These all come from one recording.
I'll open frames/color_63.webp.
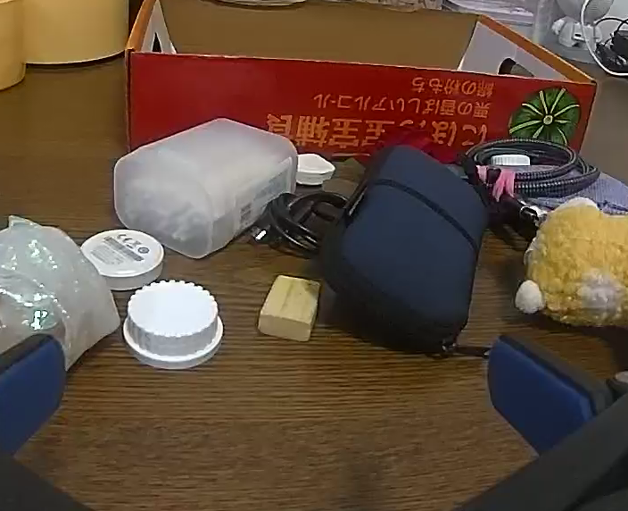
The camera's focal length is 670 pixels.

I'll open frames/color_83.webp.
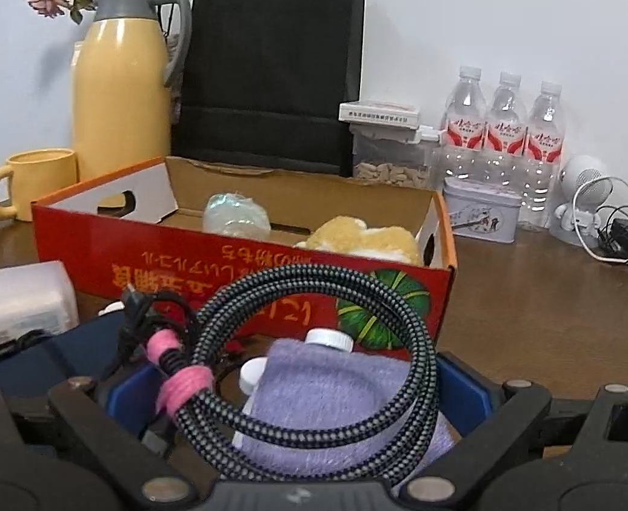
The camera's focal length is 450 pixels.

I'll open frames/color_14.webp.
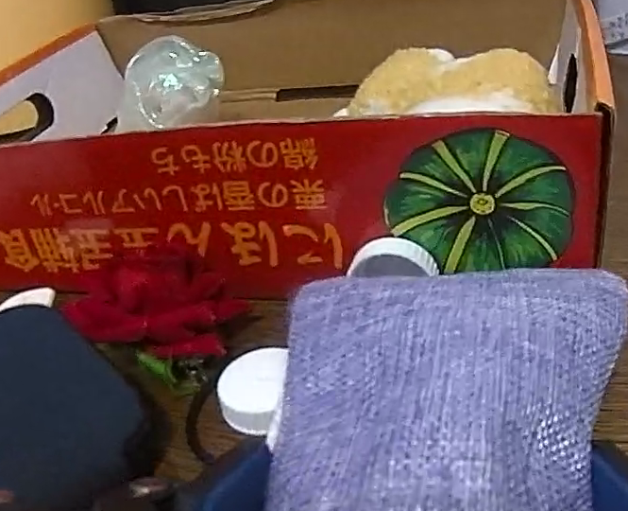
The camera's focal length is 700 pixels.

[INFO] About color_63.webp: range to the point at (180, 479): 0.215 metres
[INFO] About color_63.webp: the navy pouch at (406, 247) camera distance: 0.289 metres
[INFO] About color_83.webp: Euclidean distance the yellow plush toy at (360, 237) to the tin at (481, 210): 0.275 metres
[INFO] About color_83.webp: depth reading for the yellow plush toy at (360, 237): 0.358 metres
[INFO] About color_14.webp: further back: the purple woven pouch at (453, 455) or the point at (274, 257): The point at (274, 257)
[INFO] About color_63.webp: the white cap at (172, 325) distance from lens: 0.259 metres
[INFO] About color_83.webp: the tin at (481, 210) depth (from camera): 0.559 metres
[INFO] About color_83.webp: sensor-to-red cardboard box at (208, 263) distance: 0.297 metres
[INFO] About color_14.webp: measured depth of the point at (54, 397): 0.183 metres
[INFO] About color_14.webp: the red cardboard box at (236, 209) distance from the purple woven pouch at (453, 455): 0.135 metres
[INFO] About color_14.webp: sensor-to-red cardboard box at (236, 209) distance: 0.238 metres
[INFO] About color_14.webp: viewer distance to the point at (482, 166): 0.204 metres
